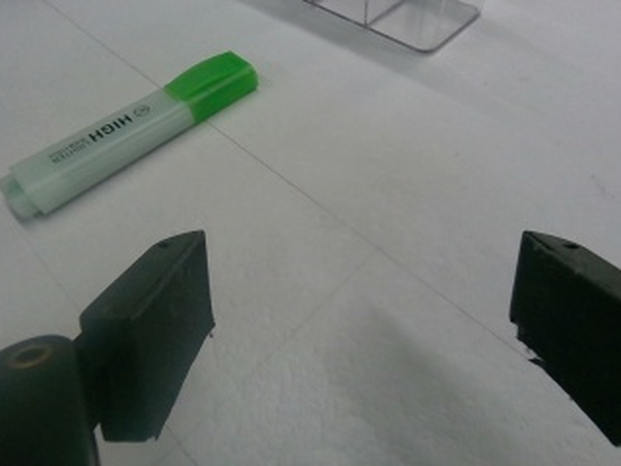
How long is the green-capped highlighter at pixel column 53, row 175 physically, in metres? 0.119m.
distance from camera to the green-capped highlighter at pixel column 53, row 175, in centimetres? Depth: 16.8cm.
